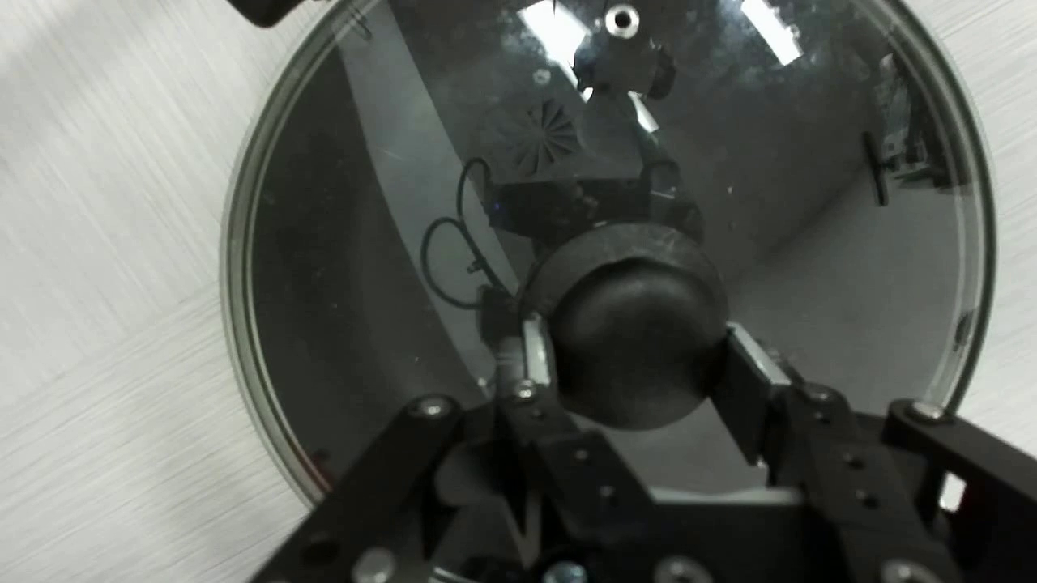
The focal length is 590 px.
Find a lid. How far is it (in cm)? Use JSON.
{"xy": [754, 122], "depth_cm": 18.9}
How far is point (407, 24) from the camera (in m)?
0.183
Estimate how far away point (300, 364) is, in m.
0.208
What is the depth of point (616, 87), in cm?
18.6
